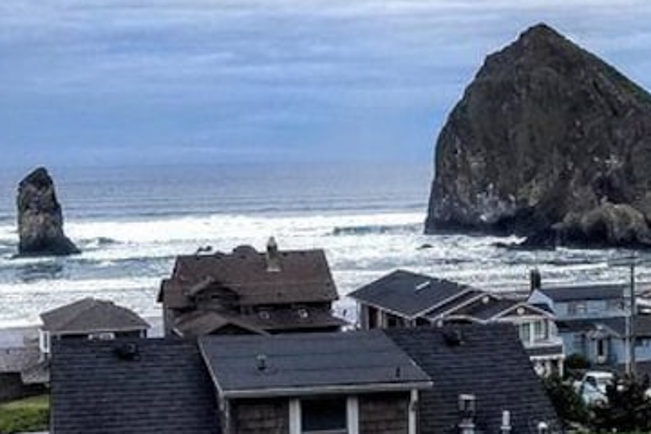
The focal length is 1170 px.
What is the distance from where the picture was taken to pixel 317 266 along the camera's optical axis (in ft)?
169

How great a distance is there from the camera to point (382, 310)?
172ft

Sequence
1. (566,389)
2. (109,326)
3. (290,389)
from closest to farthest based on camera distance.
(290,389) < (566,389) < (109,326)

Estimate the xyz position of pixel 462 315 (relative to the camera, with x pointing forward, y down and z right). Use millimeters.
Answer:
(48087, 4029, 5601)

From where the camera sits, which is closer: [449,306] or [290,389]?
[290,389]

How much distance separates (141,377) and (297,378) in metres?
2.16

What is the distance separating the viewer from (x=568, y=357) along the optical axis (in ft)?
164

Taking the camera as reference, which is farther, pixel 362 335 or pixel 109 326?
pixel 109 326

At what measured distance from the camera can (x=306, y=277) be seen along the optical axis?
50215mm

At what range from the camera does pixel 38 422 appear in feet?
110

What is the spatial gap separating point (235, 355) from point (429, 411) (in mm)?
2703

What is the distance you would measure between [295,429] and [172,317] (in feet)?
116

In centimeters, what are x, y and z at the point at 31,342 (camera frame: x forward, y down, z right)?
(5037, 529, -1239)

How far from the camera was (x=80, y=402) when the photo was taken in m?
15.0

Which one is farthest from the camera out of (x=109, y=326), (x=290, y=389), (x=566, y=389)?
(x=109, y=326)

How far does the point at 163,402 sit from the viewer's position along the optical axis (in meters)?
15.3

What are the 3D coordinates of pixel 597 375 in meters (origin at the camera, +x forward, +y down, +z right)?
(41.58, 5.61, 9.66)

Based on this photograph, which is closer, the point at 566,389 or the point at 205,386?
the point at 205,386

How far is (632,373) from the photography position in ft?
125

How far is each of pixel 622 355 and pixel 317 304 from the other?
13.3 m

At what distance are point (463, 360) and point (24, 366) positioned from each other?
109ft

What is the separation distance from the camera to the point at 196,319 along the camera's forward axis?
153ft

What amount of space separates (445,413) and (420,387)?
109cm
